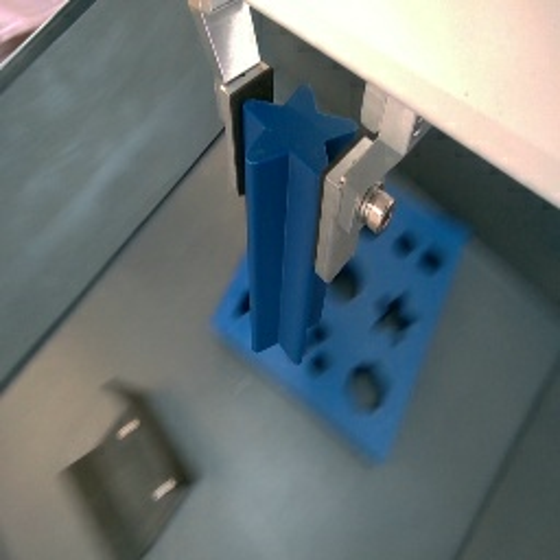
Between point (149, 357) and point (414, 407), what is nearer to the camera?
point (414, 407)

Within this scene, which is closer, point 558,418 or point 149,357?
point 558,418

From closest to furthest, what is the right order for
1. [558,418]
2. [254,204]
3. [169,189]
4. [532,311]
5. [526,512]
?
[254,204]
[526,512]
[558,418]
[532,311]
[169,189]

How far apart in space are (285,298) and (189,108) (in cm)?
44.6

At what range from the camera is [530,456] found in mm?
367

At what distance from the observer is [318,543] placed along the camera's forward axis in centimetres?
38.4

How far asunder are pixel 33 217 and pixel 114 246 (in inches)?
4.14

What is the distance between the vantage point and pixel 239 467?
416 mm

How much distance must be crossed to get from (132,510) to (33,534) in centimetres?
13.2

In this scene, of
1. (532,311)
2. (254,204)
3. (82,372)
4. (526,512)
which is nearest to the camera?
(254,204)

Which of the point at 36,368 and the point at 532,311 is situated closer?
the point at 532,311

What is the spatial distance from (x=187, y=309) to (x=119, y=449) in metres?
0.159

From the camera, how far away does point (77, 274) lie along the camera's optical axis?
496 millimetres

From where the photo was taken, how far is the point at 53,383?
18.68 inches

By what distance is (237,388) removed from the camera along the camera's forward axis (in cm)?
44.2

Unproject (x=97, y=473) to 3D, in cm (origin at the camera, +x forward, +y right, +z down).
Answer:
(42.0, -21.9, 18.1)

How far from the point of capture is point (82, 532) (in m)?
0.418

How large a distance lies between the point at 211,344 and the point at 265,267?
334 mm

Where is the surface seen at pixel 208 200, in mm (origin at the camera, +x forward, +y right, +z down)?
(525, -99, -92)

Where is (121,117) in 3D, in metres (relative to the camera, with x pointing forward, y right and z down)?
(0.491, -0.221, -0.177)

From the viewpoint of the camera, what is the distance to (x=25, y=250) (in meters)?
0.465

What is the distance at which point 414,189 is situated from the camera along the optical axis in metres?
0.478

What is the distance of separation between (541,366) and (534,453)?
0.084 m
